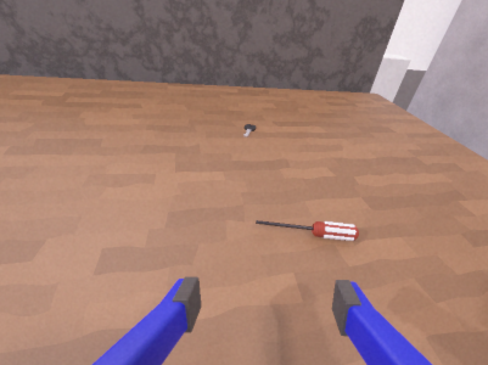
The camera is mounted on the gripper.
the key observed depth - 38.2cm
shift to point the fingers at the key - 3.3cm left and 7.5cm up
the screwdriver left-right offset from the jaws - 5.2cm right
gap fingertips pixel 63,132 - 37.1cm
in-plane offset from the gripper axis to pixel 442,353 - 12.0cm right and 6.5cm down
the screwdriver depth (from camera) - 21.7cm
